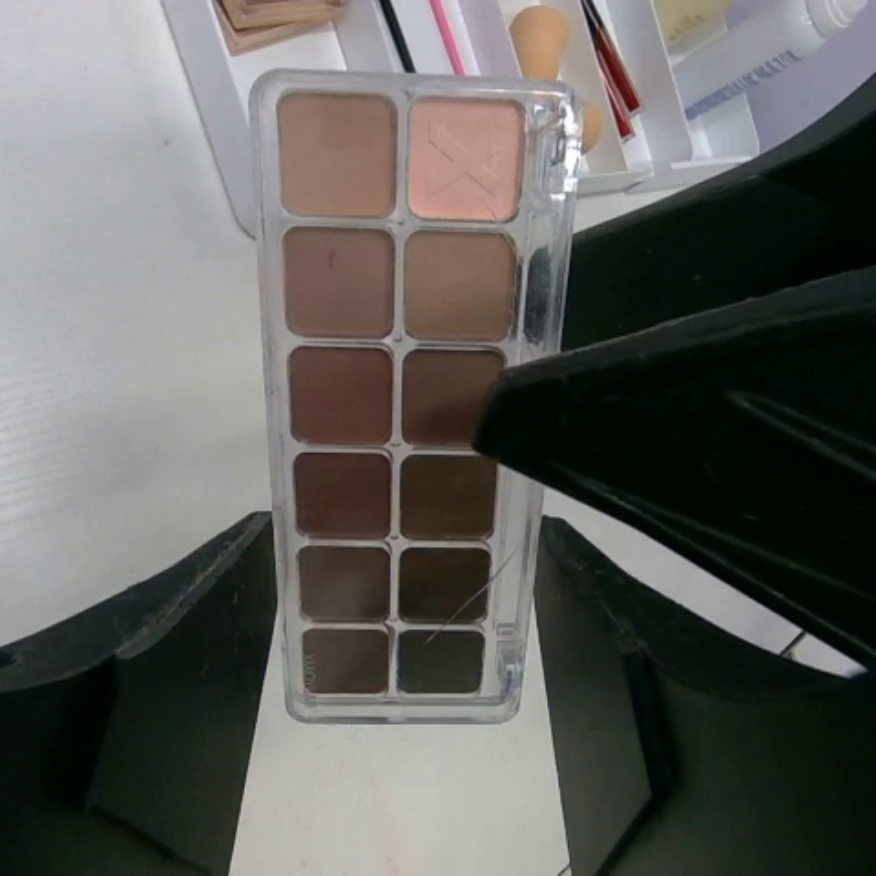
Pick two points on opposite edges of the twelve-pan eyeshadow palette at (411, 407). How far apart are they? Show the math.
Real size ~ 12.0 cm
Edges: (408, 721), (415, 75)
Size in pixels = sqrt((415 - 408)**2 + (721 - 75)**2) = 646 px
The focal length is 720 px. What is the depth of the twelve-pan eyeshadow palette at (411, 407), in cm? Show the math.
Depth = focal length * real size / size in pixels = 720 * 12.0 / 646 = 13.4 cm
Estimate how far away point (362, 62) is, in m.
0.40
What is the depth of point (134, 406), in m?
0.31
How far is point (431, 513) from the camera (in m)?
0.14
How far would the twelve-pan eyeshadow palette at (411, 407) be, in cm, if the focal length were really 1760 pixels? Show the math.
Depth = focal length * real size / size in pixels = 1760 * 12.0 / 646 = 32.7 cm
